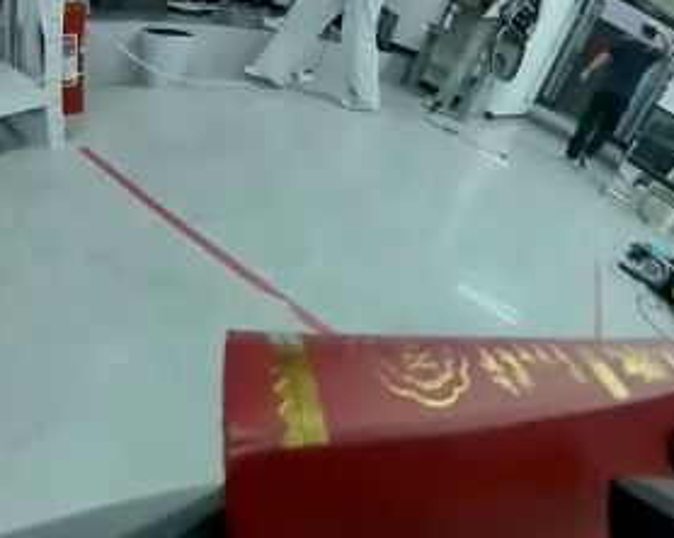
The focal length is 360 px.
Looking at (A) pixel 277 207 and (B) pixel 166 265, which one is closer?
(B) pixel 166 265

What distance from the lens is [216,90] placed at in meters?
1.811

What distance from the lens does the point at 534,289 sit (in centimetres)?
103.3

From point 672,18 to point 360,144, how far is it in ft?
18.842

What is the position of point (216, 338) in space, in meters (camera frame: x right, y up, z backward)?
(-0.216, -0.119, -0.653)

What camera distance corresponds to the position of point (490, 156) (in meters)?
2.257

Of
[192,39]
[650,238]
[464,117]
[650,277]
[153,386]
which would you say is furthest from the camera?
[464,117]

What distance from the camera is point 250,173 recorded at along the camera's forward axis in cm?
117.3

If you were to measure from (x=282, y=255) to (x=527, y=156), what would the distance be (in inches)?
103.58

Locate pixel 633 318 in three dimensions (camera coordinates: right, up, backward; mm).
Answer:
(1098, -173, -1067)

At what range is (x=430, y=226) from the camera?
1181 mm

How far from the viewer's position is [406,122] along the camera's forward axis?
7.464ft

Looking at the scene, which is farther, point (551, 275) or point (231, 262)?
point (551, 275)

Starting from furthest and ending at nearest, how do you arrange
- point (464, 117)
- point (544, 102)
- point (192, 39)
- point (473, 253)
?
point (544, 102) → point (464, 117) → point (192, 39) → point (473, 253)

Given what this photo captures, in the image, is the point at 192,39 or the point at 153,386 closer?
the point at 153,386

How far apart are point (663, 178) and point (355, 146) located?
2.594m

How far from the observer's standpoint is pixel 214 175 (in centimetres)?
111.3

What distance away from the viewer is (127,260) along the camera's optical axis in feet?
2.481

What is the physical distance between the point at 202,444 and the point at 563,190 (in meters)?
2.613

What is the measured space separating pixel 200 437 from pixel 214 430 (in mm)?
23

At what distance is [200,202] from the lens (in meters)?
0.983

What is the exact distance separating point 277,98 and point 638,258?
2100mm

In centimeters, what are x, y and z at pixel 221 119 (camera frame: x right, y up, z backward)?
(-48.7, 61.1, -149.9)
